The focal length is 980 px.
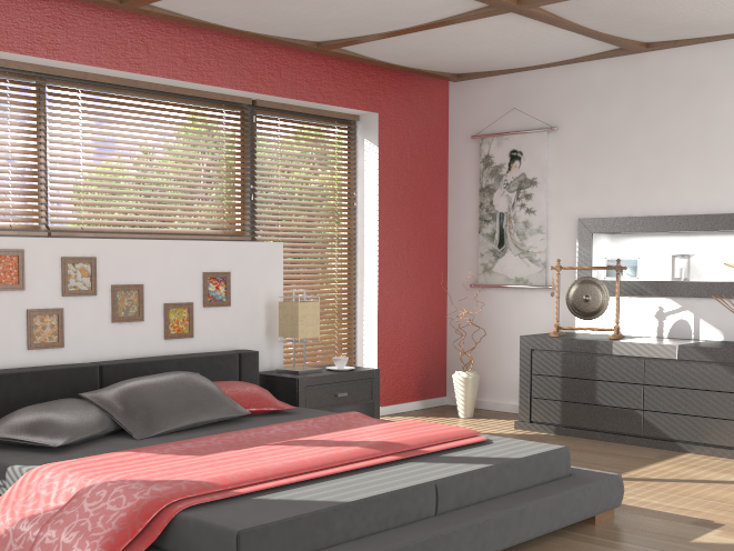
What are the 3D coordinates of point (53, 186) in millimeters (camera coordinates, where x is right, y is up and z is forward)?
(-1665, 475, 5192)

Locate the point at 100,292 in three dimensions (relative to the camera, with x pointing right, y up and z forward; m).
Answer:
(-1.39, -0.09, 5.07)

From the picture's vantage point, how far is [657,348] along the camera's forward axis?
577 centimetres

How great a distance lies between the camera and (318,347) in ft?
22.0

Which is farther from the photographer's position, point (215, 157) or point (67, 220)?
point (215, 157)

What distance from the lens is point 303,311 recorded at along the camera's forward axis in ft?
18.9

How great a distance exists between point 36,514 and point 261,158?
3.52 meters

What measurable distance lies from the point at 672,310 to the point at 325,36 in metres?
2.75

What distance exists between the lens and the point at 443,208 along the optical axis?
24.3ft

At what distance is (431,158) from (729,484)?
336 cm

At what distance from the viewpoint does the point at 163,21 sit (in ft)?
18.0

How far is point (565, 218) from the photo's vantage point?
680cm

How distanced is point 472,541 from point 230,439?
118 cm

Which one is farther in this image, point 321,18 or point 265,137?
point 265,137

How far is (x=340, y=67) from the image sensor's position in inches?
258

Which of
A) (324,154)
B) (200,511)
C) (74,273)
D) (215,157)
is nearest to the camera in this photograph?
(200,511)

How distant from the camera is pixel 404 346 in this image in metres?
7.10

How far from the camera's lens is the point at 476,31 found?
5.57 metres

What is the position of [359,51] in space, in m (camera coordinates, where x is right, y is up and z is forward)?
(-0.05, 1.38, 6.17)

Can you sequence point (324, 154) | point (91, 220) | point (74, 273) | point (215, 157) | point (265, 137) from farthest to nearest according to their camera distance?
point (324, 154)
point (265, 137)
point (215, 157)
point (91, 220)
point (74, 273)

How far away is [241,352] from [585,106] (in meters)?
2.90

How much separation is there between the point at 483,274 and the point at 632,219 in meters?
1.21

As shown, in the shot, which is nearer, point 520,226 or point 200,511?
point 200,511
